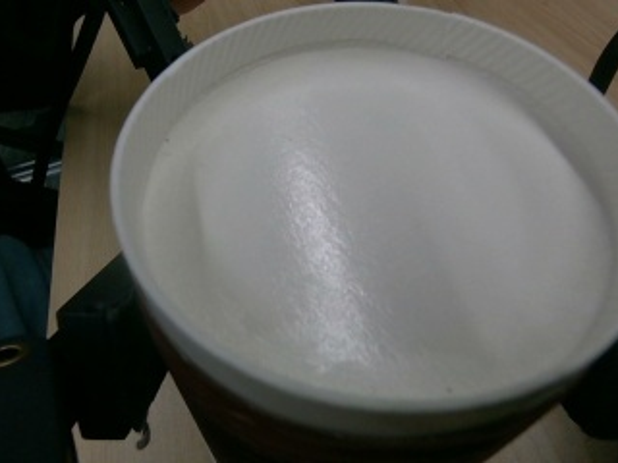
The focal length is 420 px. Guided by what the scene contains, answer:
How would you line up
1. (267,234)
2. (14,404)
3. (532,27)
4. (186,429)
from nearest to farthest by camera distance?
(14,404)
(267,234)
(186,429)
(532,27)

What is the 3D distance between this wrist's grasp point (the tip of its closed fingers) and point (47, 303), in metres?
0.234

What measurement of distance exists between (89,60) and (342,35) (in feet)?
1.227

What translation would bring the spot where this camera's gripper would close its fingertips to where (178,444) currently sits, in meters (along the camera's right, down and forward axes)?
(-0.069, 0.090, 0.079)

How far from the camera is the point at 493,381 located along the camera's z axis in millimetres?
64

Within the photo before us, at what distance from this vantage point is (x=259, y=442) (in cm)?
6.2

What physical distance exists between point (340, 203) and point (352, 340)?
0.027 m

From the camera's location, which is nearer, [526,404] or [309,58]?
[526,404]

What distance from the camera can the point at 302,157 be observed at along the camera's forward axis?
0.087 metres

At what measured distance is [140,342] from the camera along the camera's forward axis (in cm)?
7.2

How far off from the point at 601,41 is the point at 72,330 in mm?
384

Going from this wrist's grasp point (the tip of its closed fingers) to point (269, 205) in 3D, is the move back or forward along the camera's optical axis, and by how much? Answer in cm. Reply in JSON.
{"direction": "back", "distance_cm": 3.1}

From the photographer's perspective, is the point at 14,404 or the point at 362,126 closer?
the point at 14,404

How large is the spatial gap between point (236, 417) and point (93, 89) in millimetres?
377

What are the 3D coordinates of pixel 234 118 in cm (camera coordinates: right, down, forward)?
(-1.6, -2.4, 9.0)

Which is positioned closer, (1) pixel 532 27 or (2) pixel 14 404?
(2) pixel 14 404

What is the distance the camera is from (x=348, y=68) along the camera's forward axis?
0.320ft

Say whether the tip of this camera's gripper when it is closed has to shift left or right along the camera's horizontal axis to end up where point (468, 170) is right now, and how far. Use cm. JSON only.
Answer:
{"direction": "right", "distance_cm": 2.4}

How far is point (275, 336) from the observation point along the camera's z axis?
0.068m

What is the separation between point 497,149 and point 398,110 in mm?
22

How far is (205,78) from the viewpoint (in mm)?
90

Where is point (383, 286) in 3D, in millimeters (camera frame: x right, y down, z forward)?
(13, 10, 73)

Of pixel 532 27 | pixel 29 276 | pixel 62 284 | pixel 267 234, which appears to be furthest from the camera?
pixel 532 27

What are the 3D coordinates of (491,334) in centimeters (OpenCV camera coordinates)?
(3.0, 1.7, 6.9)

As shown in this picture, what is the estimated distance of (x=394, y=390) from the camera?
0.063 meters

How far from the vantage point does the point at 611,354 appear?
0.220ft
